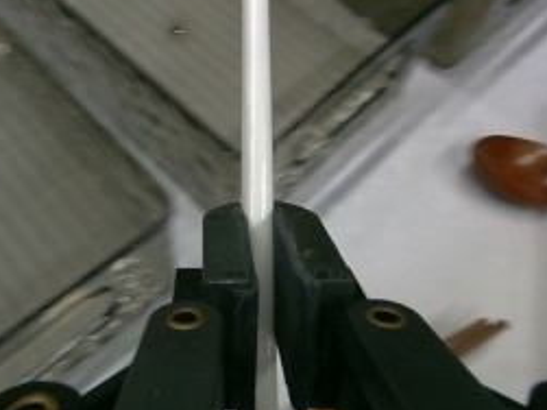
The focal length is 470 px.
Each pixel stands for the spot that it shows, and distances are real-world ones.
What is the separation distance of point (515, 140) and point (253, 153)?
214mm

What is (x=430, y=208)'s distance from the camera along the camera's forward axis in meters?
0.266

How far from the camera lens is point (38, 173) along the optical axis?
0.242 meters

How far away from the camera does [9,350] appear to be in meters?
0.140

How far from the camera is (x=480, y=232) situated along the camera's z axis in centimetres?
26.3

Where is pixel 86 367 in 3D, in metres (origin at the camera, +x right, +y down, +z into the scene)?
(-0.085, 0.074, 0.204)

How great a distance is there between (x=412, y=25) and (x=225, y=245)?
6.78 inches

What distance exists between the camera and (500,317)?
24.3 cm

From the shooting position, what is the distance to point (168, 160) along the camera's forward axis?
9.19 inches

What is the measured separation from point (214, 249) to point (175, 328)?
2.1cm

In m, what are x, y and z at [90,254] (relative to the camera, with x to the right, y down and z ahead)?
(-0.091, 0.025, 0.227)

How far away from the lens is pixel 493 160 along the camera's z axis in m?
0.262

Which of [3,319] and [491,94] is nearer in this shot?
[3,319]

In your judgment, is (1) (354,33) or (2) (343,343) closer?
(2) (343,343)

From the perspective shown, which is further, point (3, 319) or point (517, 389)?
point (517, 389)

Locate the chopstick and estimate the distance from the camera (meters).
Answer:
(253,90), 0.111 meters

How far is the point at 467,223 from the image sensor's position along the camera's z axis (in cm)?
26.5

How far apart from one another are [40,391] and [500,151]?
10.30 inches
